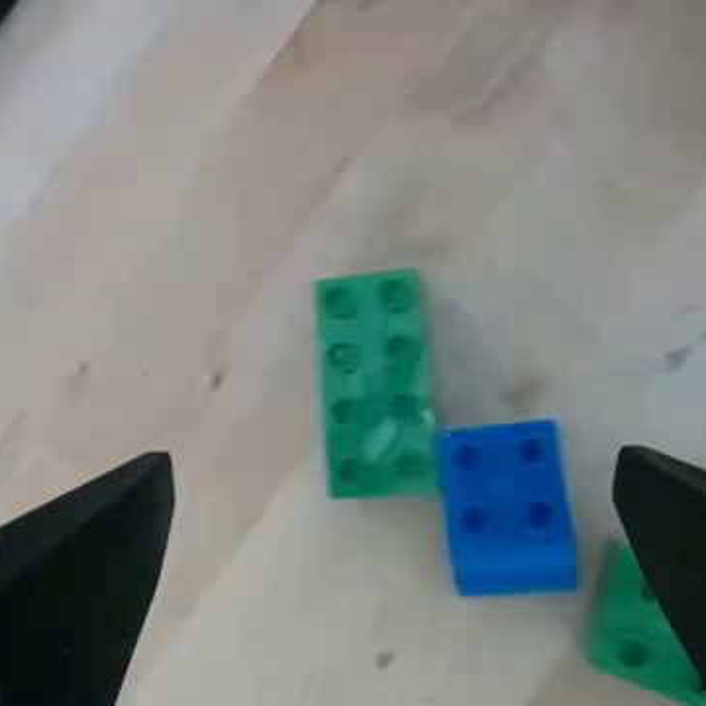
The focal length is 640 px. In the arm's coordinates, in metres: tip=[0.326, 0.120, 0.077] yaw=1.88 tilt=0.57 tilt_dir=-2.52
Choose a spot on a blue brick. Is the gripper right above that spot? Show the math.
Blue brick: pixel (504, 504)
Where the gripper would land: (415, 473)
Gap right in the image ≈ 0.023 m
Gap up in the image ≈ -0.008 m
Image right, in the arm's axes = (cos(yaw), sin(yaw)) = (cos(1.88), sin(1.88)) = (-0.304, 0.953)
Image up, in the arm's axes = (-sin(yaw), cos(yaw)) = (-0.953, -0.304)
Move = gap right · image right + gap up · image up = 0.023 · (-0.304, 0.953) + (-0.008) · (-0.953, -0.304) = (0.001, 0.024) m
New position = tip + move = (0.326, 0.120) + (0.001, 0.024) = (0.327, 0.144) m
Length of the move = √(0.001² + 0.024²) = 0.024 m
Lined up (within 0.02 m)? 0.024 ≥ 0.02, so no
